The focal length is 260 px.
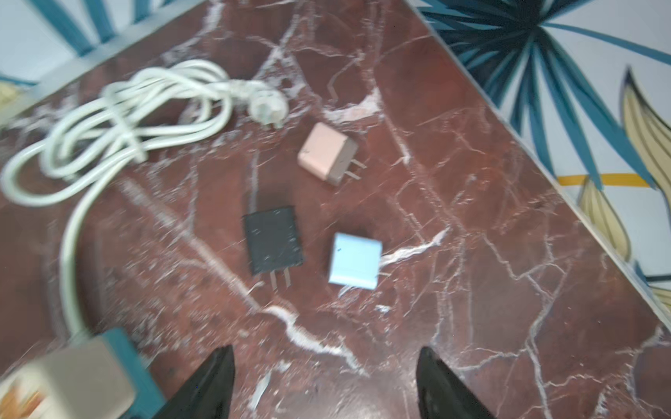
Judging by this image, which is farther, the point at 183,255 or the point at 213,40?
the point at 213,40

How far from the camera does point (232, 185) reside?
26.0 cm

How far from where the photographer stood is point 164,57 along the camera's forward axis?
27.0 centimetres

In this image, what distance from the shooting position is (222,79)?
0.255 metres

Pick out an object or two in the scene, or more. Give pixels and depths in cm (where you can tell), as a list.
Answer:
- coiled white cord (123,113)
- pale blue plug (353,261): 23.6 cm
- black plug (273,246): 22.9 cm
- pink plug (326,154): 24.8 cm
- marble table (480,345): 26.8 cm

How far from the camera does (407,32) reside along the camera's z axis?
307 millimetres

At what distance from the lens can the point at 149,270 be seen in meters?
0.239

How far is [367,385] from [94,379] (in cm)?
21.4

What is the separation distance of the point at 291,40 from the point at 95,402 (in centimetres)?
33.5

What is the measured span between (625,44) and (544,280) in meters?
0.206

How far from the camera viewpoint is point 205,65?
247 mm

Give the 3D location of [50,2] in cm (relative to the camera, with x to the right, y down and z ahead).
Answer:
(-26.5, -17.9, 23.0)

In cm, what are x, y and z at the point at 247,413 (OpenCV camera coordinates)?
(-8.0, 17.2, 23.3)

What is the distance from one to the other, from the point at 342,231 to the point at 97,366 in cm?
21.3

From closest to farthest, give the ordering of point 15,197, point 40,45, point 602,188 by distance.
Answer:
point 15,197, point 40,45, point 602,188

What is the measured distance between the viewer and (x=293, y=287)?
0.831 feet

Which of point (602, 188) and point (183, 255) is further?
point (602, 188)

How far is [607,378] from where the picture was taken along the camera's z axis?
27.9cm
